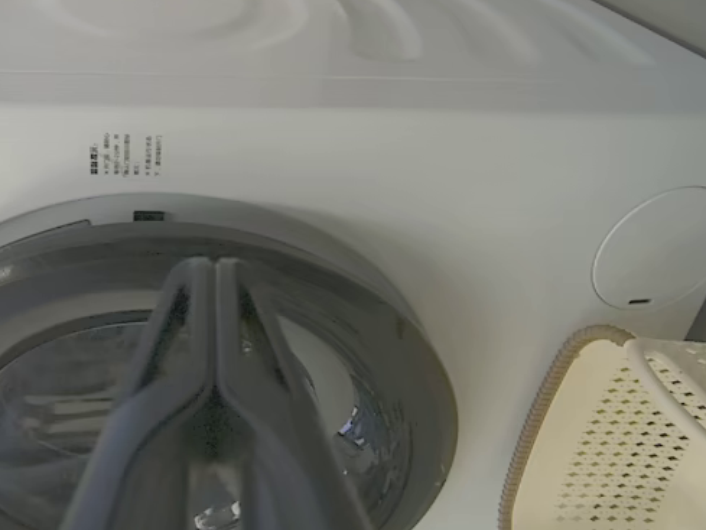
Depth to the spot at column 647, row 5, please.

26.6 inches

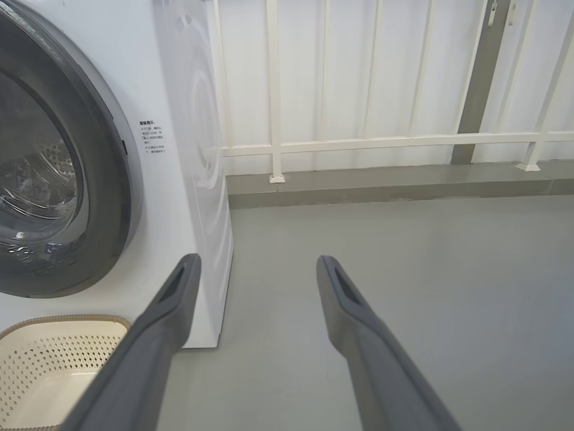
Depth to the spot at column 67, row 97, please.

13.1 inches

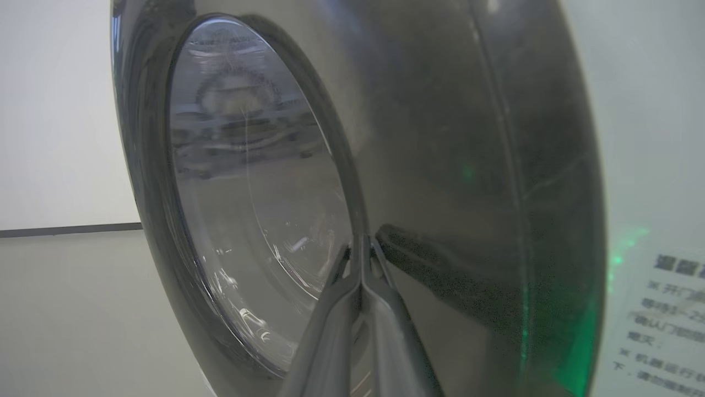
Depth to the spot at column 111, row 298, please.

30.8 inches

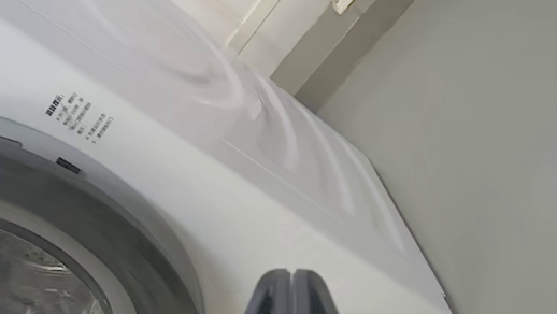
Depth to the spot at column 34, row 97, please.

16.0 inches

